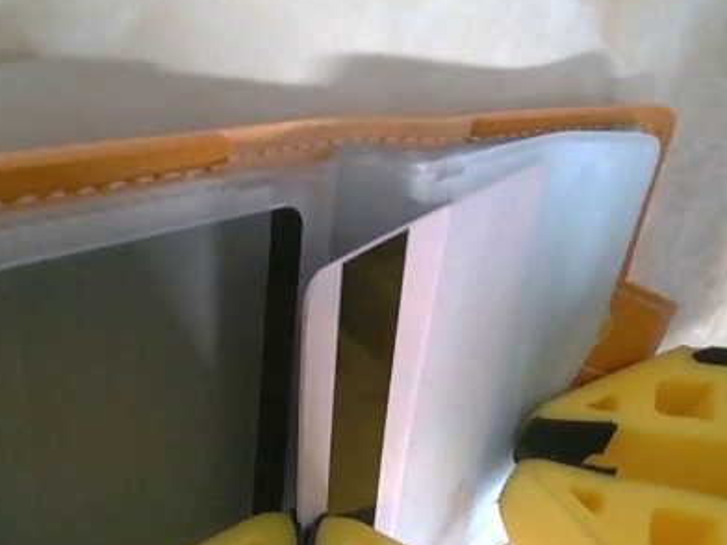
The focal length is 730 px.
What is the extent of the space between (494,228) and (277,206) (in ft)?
0.10

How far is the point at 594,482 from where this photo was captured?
0.417ft

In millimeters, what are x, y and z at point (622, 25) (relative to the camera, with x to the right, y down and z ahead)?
(45, -43, 131)

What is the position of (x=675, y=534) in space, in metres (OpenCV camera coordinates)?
(0.051, 0.043, 0.121)

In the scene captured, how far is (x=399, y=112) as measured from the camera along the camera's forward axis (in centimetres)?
10.2

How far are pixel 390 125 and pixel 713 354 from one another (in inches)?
3.57

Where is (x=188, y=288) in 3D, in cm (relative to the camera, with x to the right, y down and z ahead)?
(-2.1, 0.2, 8.5)

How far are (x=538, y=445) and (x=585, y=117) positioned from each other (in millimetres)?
62

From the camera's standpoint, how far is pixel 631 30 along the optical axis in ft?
0.44

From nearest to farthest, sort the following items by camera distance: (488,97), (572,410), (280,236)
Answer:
(280,236) < (488,97) < (572,410)

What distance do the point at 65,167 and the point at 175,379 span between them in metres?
0.03

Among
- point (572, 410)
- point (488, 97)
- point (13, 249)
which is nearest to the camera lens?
point (13, 249)

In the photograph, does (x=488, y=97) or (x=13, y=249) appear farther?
(x=488, y=97)

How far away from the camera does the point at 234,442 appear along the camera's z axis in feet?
0.33

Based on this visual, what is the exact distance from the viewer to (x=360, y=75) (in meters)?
0.09

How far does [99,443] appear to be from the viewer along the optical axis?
84mm

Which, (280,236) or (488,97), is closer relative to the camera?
(280,236)

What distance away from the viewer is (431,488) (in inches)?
4.72

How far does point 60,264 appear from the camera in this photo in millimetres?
72

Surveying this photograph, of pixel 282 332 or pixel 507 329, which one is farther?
pixel 507 329

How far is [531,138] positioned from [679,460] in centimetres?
7.0

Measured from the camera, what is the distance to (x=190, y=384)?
90 mm

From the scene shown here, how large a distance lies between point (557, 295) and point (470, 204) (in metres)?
0.04
